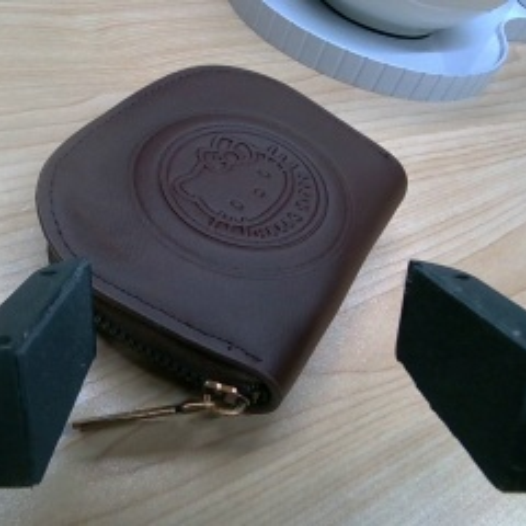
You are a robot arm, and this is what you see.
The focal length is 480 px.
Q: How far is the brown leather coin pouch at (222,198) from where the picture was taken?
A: 132 mm
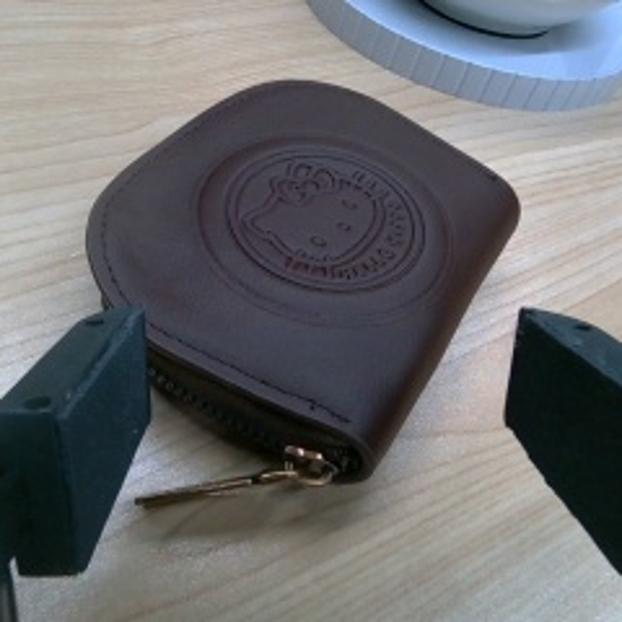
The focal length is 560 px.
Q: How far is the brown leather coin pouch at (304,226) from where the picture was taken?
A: 136 mm
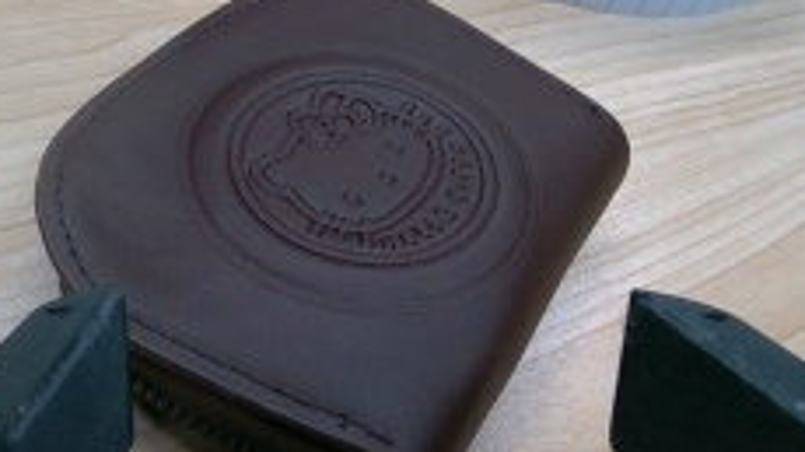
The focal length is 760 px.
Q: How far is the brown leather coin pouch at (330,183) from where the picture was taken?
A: 134 mm
